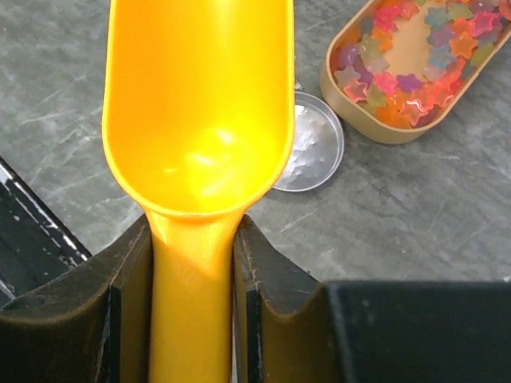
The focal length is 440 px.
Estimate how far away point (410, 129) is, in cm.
32.2
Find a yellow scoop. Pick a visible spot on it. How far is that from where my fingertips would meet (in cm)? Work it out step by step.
Where the fingertips would meet: pixel (197, 222), depth ≈ 14.9 cm
Yellow scoop: pixel (199, 63), depth ≈ 15.3 cm
Ahead = object depth - fingertip depth = 15.3 - 14.9 = 0.4 cm
Right of the fingertips ≈ 0.0 cm
Down from the fingertips ≈ -5.5 cm
Straight-line distance = √(ahead² + right² + down²) = √(0.4² + 0.0² + (-5.5)²) = 5.5 cm
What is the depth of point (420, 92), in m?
0.350
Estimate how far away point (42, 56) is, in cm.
40.2
